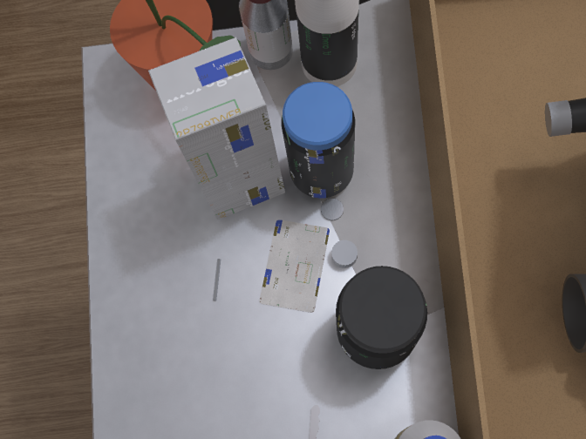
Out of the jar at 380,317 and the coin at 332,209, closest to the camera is the jar.
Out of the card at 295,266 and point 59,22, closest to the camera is the card at 295,266.
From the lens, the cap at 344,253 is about 71 centimetres away.
